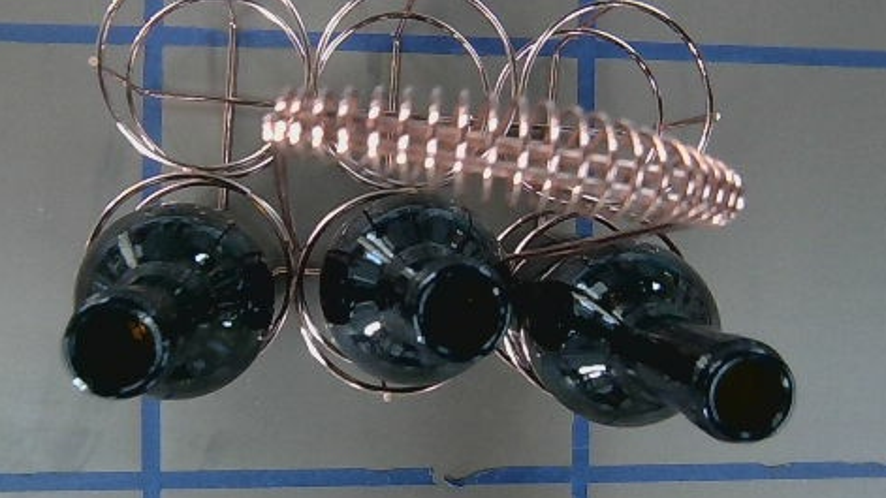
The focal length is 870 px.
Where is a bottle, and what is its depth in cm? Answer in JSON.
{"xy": [172, 316], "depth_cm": 22.2}
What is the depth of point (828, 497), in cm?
50.7
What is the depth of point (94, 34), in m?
0.46
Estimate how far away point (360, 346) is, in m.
0.31
